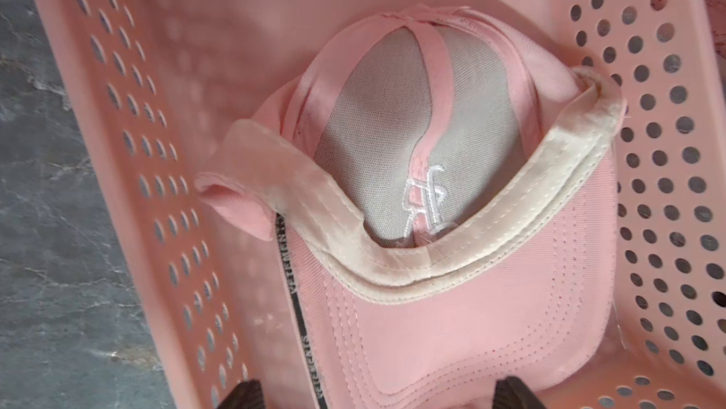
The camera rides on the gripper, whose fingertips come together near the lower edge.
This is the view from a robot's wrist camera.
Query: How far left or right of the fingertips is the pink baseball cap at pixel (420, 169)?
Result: That's 2.3 cm to the right.
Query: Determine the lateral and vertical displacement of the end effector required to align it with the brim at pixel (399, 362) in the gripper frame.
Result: Move the gripper 1.1 cm to the right and 7.3 cm down.
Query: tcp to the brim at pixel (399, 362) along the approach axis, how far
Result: Estimated 6.9 cm.
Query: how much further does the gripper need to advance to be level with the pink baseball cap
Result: 12.2 cm or so.
